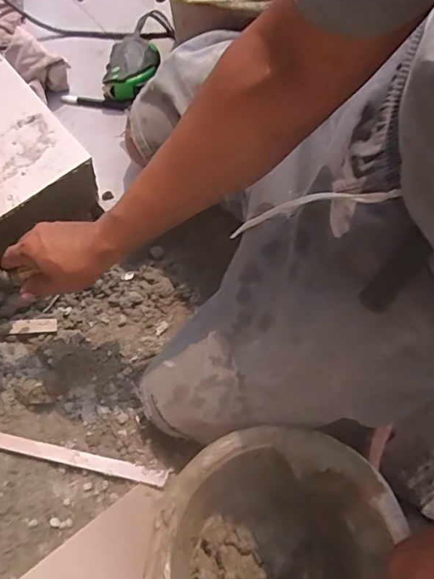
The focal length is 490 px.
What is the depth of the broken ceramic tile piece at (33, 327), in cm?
69.1
